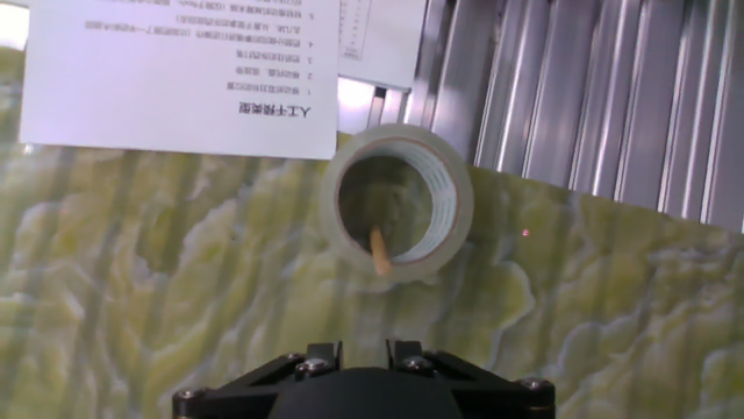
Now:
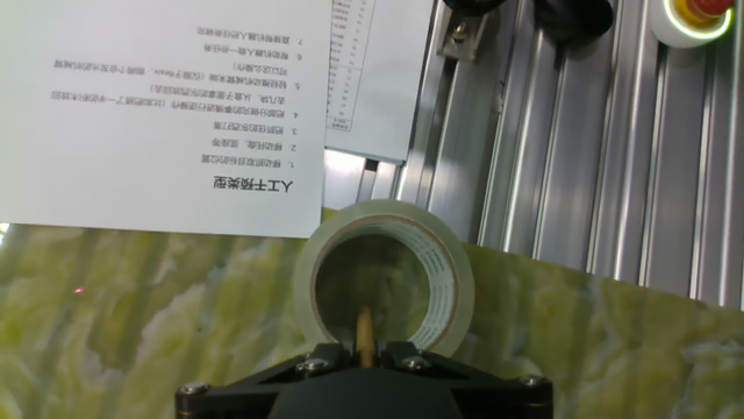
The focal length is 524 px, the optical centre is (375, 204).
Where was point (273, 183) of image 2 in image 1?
[293, 109]
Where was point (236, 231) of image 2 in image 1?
[263, 152]
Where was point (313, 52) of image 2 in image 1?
out of view
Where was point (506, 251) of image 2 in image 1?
[499, 171]
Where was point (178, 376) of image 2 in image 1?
[216, 278]
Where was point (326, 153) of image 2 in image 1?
[339, 80]
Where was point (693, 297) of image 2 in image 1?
[660, 210]
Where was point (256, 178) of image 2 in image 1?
[277, 104]
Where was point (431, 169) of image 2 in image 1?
[434, 96]
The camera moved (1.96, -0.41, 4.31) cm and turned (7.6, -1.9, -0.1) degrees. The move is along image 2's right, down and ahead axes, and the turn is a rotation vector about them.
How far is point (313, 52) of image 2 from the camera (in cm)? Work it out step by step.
Match in image 1: out of view, so can't triangulate
Depth by eye ≈ 36.6 cm
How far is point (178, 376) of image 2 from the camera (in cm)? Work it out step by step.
Match in image 1: (216, 278)
Lens distortion: small
Without the rotation = (216, 278) rotated by (-7.6, 1.9, 0.1) degrees = (230, 349)
Disparity in x = 230 - 178 = 52 px
Pixels from centre = 230 - 375 = -145 px
Depth = (focal length * move right - pixels from centre * move ahead) / disparity = (524 * 1.96 - (-145) * 4.31) / 52 = (1027.04 - (-624.95)) / 52 = 1651.99 / 52 = 31.8 cm
